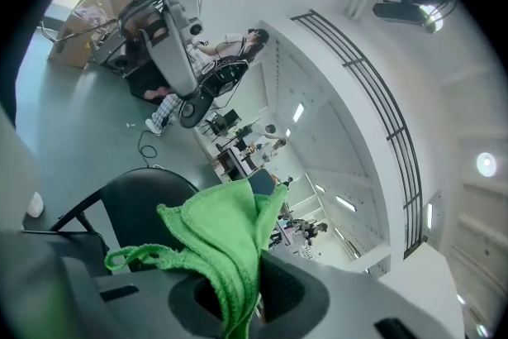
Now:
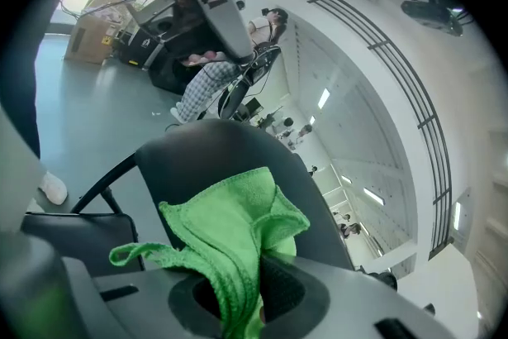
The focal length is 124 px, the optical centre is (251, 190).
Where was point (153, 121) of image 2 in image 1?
[127, 132]
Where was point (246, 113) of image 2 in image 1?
[224, 124]
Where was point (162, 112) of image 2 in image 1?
[137, 123]
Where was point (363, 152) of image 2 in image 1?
[335, 163]
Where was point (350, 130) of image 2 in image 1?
[323, 142]
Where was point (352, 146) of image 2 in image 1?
[324, 158]
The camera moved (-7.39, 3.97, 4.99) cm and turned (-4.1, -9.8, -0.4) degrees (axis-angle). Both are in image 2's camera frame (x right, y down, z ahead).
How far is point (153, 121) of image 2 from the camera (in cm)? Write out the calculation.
In image 1: (127, 132)
Lens distortion: too large to triangulate
Depth ≈ 87.9 cm
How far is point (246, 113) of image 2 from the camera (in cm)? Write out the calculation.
In image 1: (224, 124)
Lens distortion: too large to triangulate
Depth ≈ 328.7 cm
